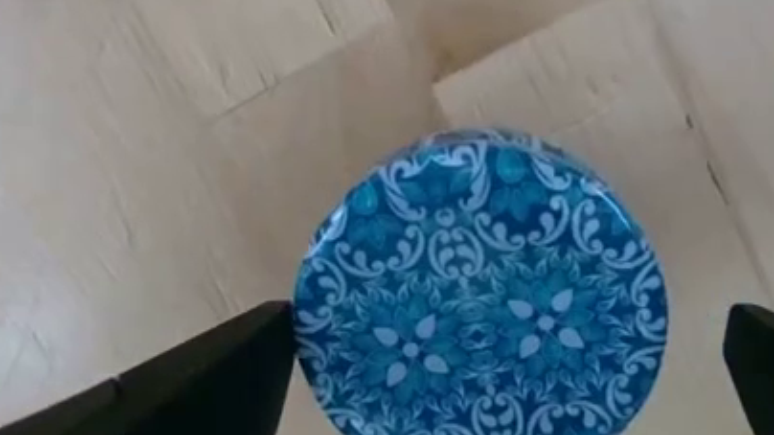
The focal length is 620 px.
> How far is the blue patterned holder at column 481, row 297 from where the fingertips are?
1.3 centimeters
